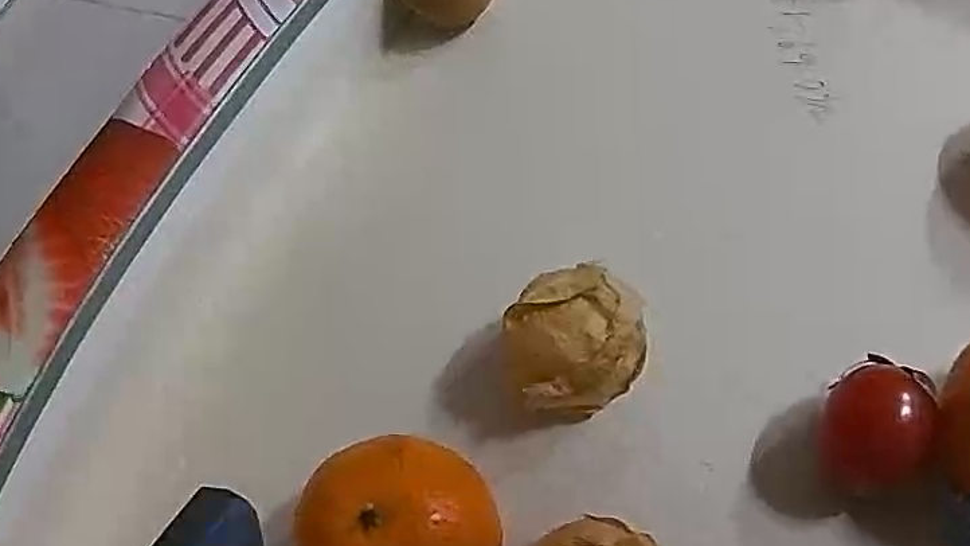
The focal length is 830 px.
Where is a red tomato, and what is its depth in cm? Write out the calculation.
Position in the image: (872, 433)
Edge pixels: (868, 492), (886, 361)
Size in the image = √((886 - 868)² + (492 - 361)²) = 132 px
True size ≈ 2.5 cm
Depth = focal length · true size / size in the image = 830 · 2.5 / 132 = 15.7 cm
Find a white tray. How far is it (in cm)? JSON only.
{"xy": [677, 100], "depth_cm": 21.2}
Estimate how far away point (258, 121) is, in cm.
19.1
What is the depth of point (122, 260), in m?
0.160
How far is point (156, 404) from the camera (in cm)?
17.4
